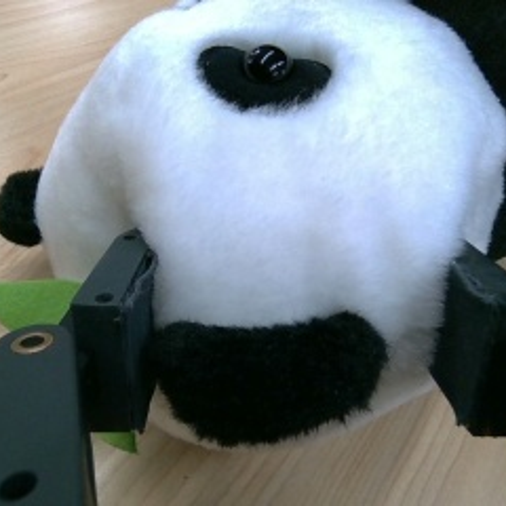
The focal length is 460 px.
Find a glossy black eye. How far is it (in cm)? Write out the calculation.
Location: (266, 60)
Endpoints: (245, 63), (292, 63)
Apparent size = 292 - 245 = 47 px
Real size ~ 1.0 cm
Depth = focal length * real size / apparent size = 460 * 1.0 / 47 = 9.8 cm
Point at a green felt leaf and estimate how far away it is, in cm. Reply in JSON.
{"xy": [26, 302], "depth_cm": 13.1}
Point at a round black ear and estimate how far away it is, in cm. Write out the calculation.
Location: (15, 216)
Endpoints: (16, 174), (18, 243)
Apparent size = sqrt((18 - 16)**2 + (243 - 174)**2) = 69 px
Real size ~ 2.5 cm
Depth = focal length * real size / apparent size = 460 * 2.5 / 69 = 16.7 cm
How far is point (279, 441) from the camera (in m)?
0.10
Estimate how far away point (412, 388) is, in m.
0.09
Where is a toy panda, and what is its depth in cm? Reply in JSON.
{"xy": [323, 138], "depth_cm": 9.5}
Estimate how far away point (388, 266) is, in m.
0.09
